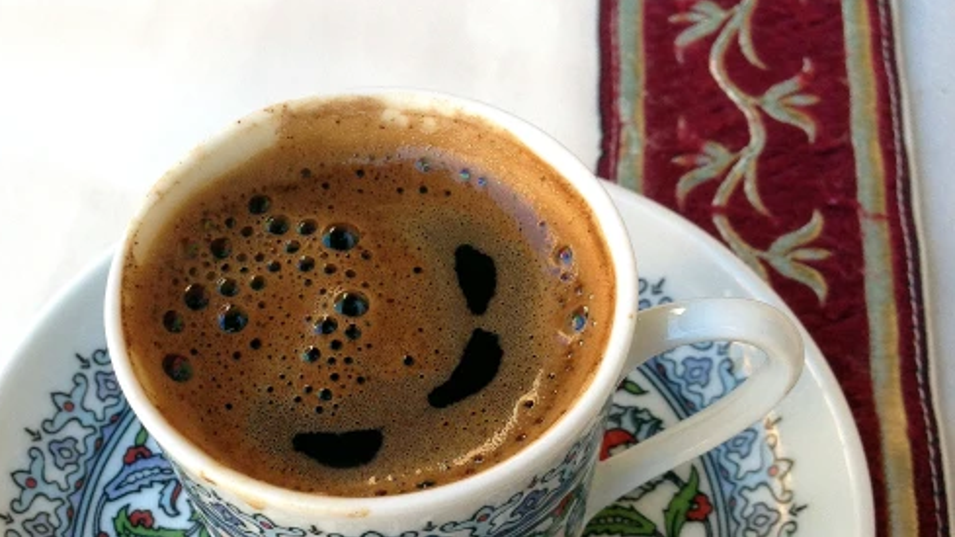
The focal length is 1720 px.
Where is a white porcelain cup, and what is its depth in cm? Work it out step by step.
Location: (475, 518)
Endpoints: (206, 524), (797, 336)
Size in pixels = √((797 − 206)² + (524 − 336)²) = 620 px
Actual size ≈ 7.5 cm
Distance = focal length × actual size / size in pixels = 1720 × 7.5 / 620 = 20.8 cm
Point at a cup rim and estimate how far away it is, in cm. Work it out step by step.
Location: (403, 498)
Endpoints: (122, 385), (633, 276)
Size in pixels = √((633 − 122)² + (385 − 276)²) = 522 px
Actual size ≈ 6.0 cm
Distance = focal length × actual size / size in pixels = 1720 × 6.0 / 522 = 19.8 cm
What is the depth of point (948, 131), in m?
0.288
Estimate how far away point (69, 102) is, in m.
0.300
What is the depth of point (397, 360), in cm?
22.2
